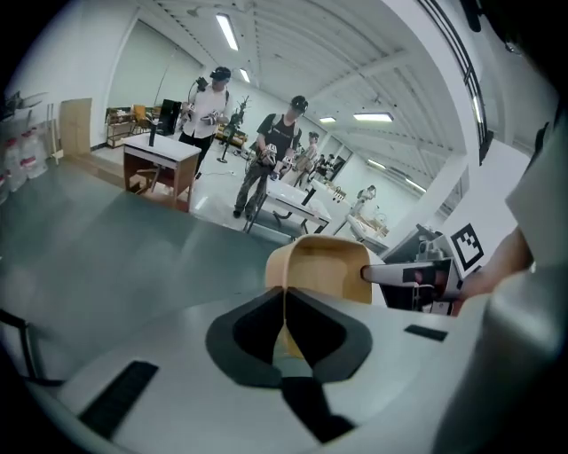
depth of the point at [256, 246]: 116.1 cm
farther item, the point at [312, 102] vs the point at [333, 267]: The point at [312, 102]
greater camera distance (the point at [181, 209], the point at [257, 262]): The point at [181, 209]
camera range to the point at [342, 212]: 438.4 cm
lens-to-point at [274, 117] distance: 117.5 cm
